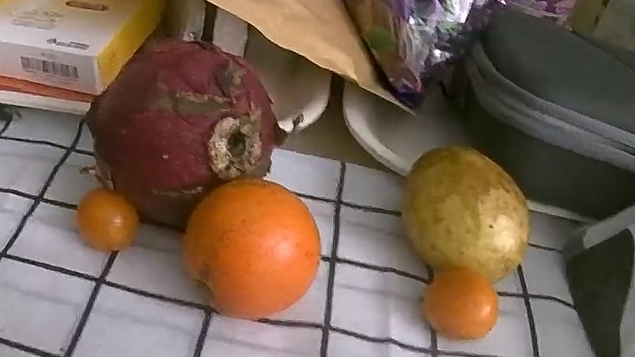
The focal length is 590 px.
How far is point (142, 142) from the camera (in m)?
0.213
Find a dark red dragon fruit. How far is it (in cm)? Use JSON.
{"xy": [184, 120], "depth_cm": 21.1}
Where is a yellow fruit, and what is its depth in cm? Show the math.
Position in the image: (464, 209)
Edges: (403, 199), (529, 226)
Apparent size = sqrt((529 - 403)^2 + (226 - 199)^2) = 129 px
Real size: about 5.7 cm
Depth = focal length * real size / apparent size = 590 * 5.7 / 129 = 26.1 cm
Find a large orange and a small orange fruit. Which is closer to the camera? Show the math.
Large orange: pixel (254, 244), depth: about 20.4 cm
Small orange fruit: pixel (459, 305), depth: about 23.1 cm
Depths: 20.4 < 23.1
Closer: large orange
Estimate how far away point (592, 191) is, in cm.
26.5
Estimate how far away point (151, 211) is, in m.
0.231
